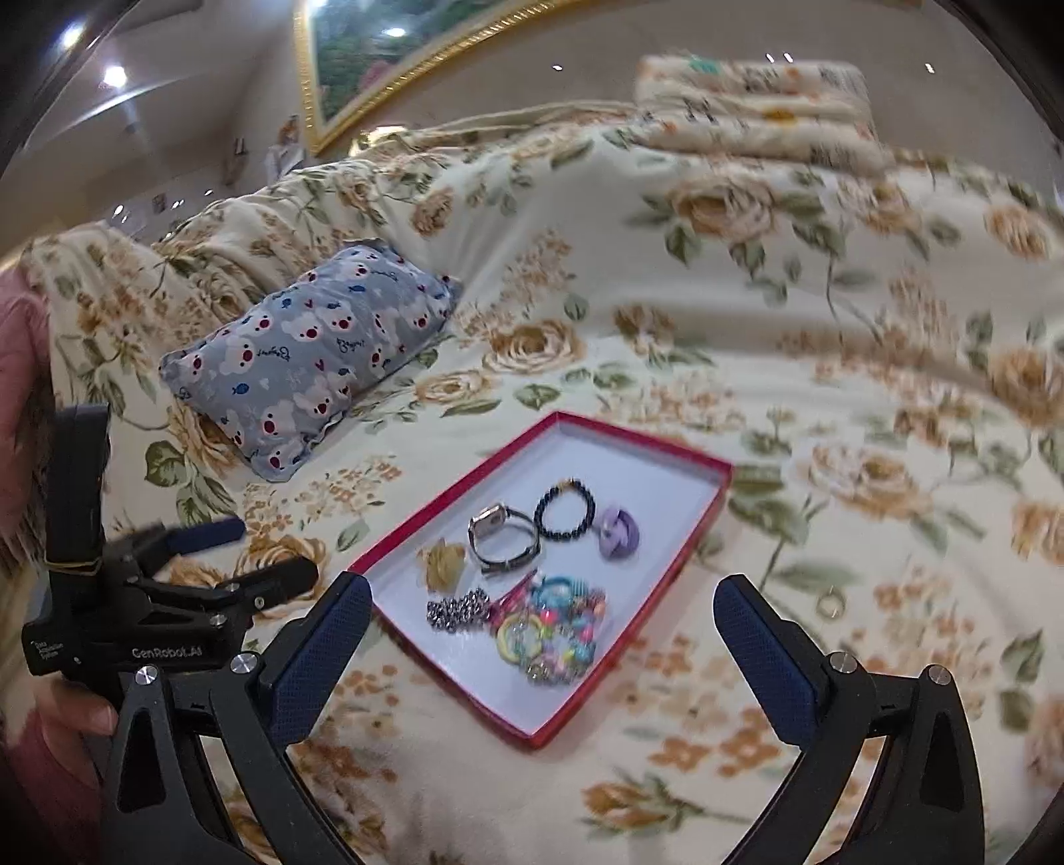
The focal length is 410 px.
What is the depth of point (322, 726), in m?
0.196
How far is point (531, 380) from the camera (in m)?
0.633
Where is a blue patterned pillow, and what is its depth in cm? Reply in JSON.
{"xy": [312, 352], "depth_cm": 59.3}
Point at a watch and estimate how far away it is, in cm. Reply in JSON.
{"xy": [499, 537], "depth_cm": 35.3}
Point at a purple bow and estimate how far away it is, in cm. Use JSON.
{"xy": [620, 530], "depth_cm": 31.8}
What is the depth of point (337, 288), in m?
0.650
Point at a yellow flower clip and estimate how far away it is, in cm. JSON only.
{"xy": [443, 565], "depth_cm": 30.7}
